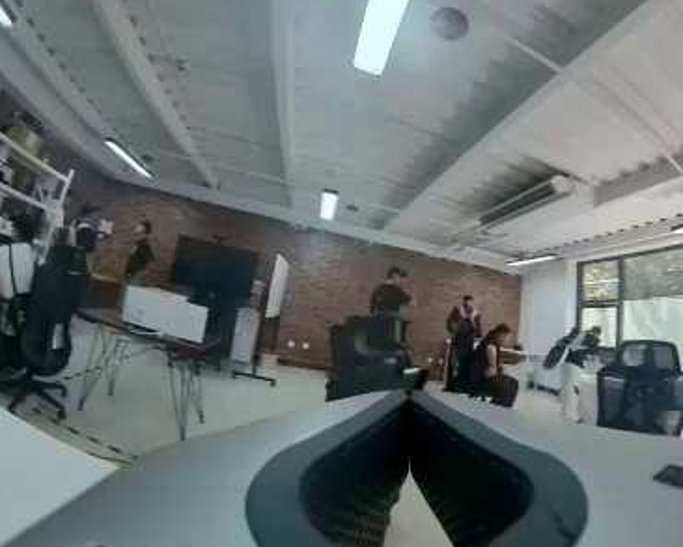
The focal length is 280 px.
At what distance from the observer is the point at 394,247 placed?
3.888 meters

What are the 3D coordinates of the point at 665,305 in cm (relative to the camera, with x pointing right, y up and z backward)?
(360.6, -48.8, -191.7)

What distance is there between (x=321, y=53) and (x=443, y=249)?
3027mm

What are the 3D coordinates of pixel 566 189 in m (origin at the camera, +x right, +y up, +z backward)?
(1.980, 0.743, -1.937)

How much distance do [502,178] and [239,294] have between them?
115.31 inches

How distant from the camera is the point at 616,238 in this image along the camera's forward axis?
2.467 m

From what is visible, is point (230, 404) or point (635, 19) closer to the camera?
point (635, 19)

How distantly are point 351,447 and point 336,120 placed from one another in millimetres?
2496

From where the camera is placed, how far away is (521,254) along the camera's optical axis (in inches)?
143.16

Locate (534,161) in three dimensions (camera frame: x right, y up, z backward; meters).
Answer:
(1.638, 0.975, -1.949)

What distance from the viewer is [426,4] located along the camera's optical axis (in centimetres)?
108.1

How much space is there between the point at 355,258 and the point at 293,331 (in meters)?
1.211

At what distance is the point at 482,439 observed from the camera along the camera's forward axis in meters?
0.065

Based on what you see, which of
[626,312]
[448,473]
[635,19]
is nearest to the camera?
[448,473]

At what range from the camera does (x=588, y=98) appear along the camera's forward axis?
46.95 inches

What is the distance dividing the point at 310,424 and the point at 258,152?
11.246 feet

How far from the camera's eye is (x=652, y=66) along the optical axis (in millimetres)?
745

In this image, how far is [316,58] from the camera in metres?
1.637

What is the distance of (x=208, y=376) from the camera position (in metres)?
2.695

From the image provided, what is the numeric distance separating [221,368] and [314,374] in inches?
40.35

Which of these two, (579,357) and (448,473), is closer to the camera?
(448,473)

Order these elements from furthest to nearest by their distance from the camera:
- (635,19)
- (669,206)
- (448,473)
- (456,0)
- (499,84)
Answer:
(669,206), (499,84), (456,0), (635,19), (448,473)

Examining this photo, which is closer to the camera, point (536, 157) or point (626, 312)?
point (536, 157)
